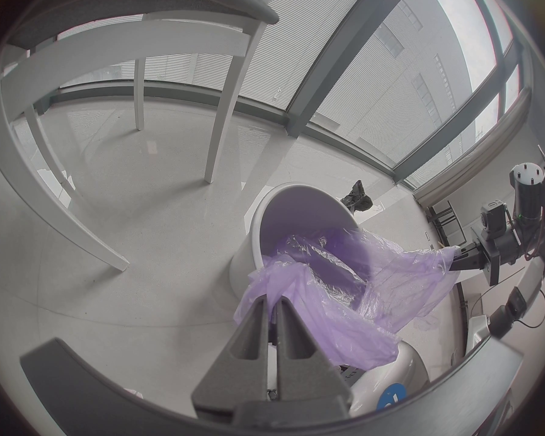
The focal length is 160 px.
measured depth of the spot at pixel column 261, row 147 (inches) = 26.0
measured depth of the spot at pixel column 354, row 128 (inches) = 38.5
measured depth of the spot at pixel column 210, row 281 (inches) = 13.3
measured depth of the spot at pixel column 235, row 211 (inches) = 17.9
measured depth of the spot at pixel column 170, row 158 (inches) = 17.1
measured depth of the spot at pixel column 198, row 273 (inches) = 13.1
